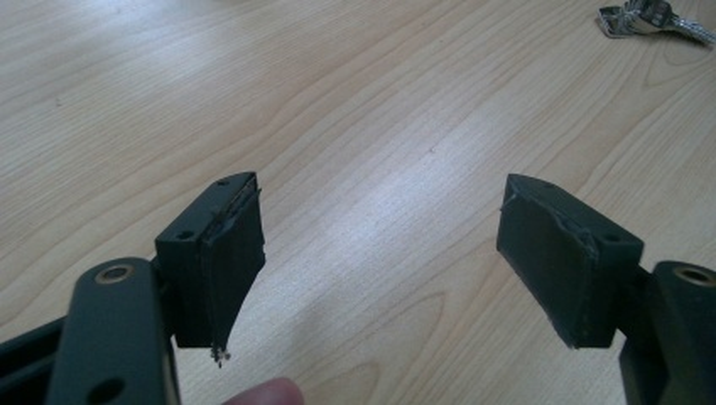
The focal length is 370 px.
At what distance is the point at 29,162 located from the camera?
0.178 m

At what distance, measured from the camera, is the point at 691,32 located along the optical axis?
0.229 metres

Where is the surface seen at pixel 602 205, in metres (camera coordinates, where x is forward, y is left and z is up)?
(0.173, -0.117, -0.002)

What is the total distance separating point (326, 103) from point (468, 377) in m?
0.147

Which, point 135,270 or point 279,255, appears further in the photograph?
point 279,255

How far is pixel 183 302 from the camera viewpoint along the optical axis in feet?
0.244

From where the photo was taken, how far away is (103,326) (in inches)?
2.29

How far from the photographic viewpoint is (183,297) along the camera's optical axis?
74 millimetres

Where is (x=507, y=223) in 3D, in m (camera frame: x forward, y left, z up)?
(0.103, -0.043, -0.006)

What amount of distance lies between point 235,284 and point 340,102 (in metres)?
0.137

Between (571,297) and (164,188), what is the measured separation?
6.67 inches

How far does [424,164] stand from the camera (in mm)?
182

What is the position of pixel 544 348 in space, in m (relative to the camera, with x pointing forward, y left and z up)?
(0.143, -0.074, -0.058)

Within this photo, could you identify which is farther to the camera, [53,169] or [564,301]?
[53,169]

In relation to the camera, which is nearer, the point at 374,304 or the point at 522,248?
the point at 522,248

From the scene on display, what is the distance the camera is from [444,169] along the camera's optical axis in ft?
0.594

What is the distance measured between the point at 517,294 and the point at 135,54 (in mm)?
243

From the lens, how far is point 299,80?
20.8 cm

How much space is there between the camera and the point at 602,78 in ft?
0.700

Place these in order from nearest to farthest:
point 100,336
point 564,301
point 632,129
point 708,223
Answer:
1. point 100,336
2. point 564,301
3. point 708,223
4. point 632,129

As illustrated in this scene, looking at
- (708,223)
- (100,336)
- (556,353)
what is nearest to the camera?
(100,336)

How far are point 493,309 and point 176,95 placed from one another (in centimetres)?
19.4

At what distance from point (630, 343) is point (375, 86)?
170mm
